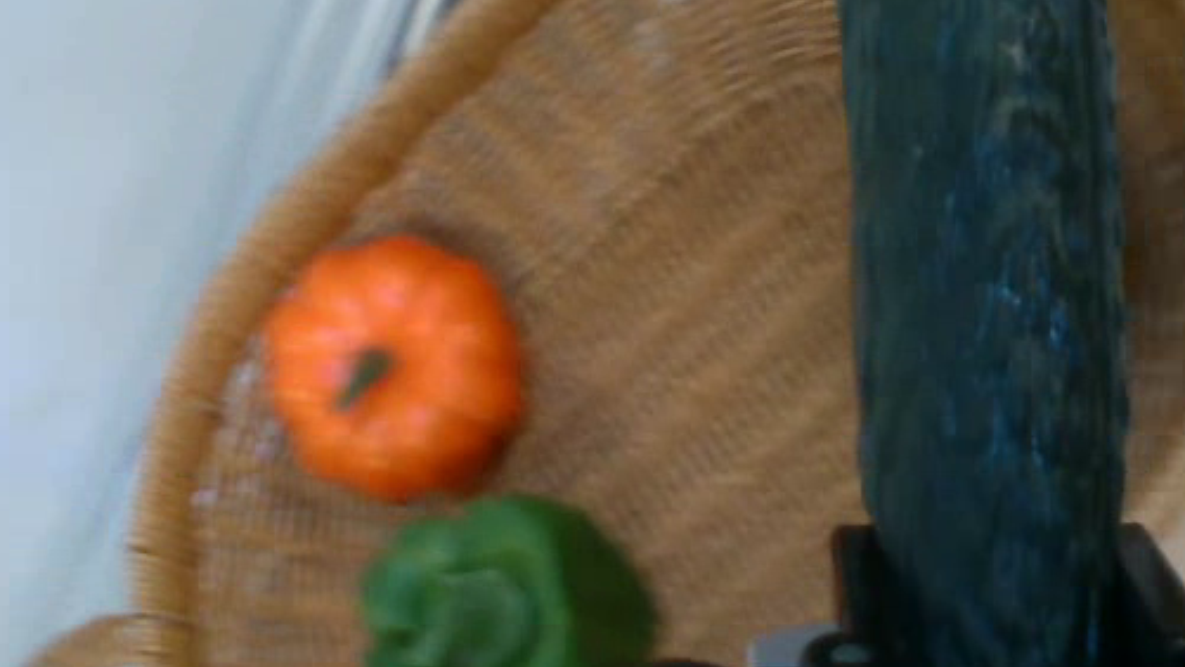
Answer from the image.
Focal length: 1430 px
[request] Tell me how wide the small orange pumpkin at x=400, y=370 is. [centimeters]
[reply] Probably around 8 centimeters.
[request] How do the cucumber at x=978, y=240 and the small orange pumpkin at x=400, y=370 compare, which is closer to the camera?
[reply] The cucumber is the nearer one.
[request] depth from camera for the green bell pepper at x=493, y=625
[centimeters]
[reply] It's about 38 centimeters away.
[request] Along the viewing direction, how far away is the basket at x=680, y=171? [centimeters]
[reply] Maybe 48 centimeters.
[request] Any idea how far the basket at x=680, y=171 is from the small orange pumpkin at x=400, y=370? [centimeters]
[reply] Looks like 11 centimeters.
